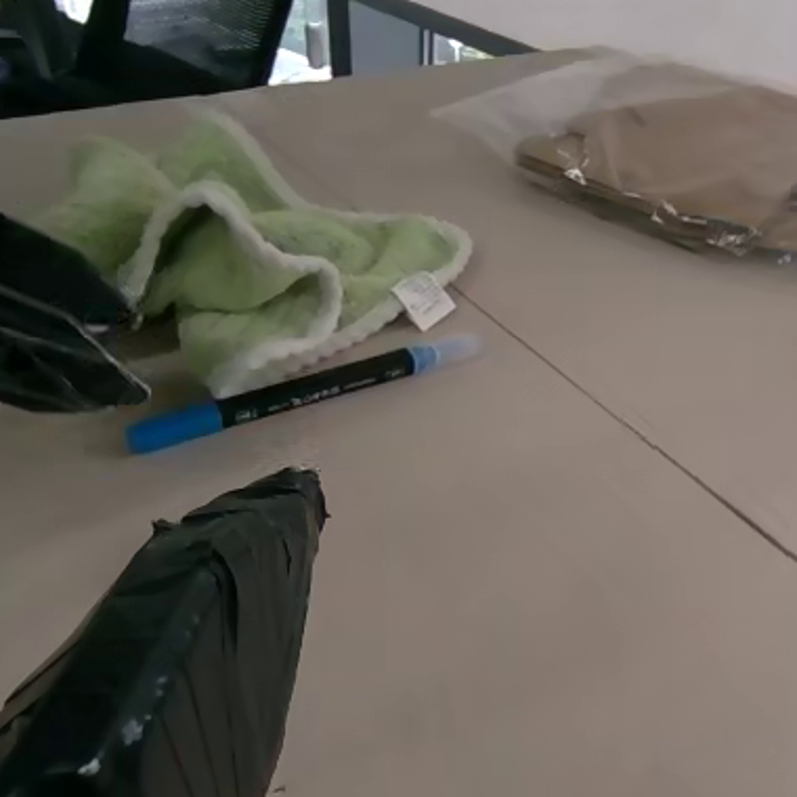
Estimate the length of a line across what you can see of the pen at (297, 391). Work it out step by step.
True span ≈ 14.8 cm
Edge pixels: (127, 442), (477, 339)
Span in the image = √((477 − 127)² + (442 − 339)²) = 365 px
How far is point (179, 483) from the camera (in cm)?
28.6
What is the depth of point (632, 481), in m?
0.300
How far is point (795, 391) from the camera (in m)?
0.352
